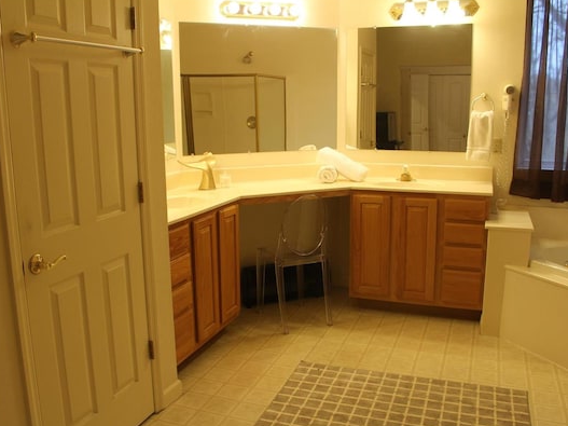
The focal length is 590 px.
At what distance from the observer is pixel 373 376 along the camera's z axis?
296 cm

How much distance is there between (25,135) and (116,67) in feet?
1.78

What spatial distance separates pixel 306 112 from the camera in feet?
13.5

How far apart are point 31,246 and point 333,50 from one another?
9.34ft

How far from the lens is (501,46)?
12.5 feet

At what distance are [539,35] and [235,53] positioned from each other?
1.89 m

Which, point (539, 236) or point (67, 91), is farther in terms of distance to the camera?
point (539, 236)

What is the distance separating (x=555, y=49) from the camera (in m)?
3.59

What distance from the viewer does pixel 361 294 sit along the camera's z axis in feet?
12.7

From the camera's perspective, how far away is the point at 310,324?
3689mm

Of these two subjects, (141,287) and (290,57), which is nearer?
(141,287)

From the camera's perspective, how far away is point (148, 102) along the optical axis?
2.40 m

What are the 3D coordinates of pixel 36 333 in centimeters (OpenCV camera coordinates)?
(-81, 39, 189)

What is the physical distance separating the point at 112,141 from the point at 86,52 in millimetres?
341

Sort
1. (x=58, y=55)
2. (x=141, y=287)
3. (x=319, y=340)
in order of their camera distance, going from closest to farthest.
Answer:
(x=58, y=55) → (x=141, y=287) → (x=319, y=340)

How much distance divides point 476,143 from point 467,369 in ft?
4.90

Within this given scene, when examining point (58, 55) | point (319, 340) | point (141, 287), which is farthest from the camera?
point (319, 340)

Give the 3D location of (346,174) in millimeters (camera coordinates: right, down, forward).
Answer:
(415, -258, 3924)

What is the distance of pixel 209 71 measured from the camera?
12.4 feet

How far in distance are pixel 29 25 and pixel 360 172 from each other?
2.49m

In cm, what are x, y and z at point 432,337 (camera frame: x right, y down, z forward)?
(88, 73, 349)

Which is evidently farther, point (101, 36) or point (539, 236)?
point (539, 236)

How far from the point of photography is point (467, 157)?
12.7ft
